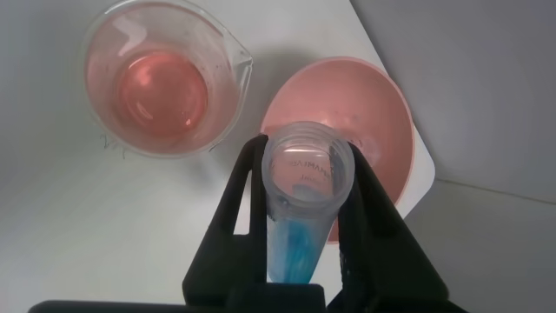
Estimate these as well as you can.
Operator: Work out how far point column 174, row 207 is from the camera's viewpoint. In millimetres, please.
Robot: 249mm.
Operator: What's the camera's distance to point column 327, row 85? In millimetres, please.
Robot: 247mm.
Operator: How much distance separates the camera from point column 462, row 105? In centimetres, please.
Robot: 28cm.
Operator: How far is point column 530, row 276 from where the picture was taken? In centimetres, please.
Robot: 36cm.
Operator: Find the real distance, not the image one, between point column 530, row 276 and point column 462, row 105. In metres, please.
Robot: 0.26m.
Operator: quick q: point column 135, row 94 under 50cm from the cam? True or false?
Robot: True.
